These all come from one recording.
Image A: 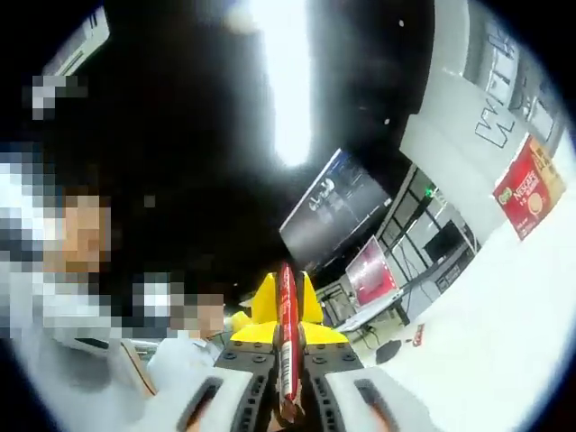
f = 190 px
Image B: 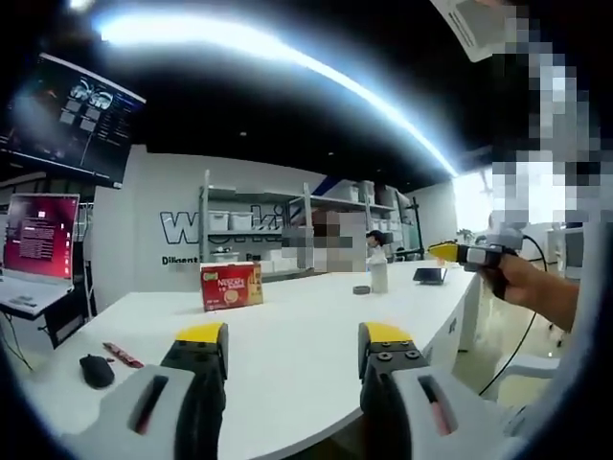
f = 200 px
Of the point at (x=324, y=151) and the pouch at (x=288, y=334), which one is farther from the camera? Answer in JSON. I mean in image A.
{"value": "point at (x=324, y=151)"}
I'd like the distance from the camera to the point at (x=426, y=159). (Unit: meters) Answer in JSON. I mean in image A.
{"value_m": 2.20}
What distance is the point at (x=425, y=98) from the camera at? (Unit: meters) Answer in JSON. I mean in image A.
{"value_m": 1.86}
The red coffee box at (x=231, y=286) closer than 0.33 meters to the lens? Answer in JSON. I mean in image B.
{"value": false}
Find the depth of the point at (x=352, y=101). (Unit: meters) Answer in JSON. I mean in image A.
{"value_m": 1.92}
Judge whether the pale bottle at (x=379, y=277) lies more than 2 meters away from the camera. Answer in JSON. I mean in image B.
{"value": false}
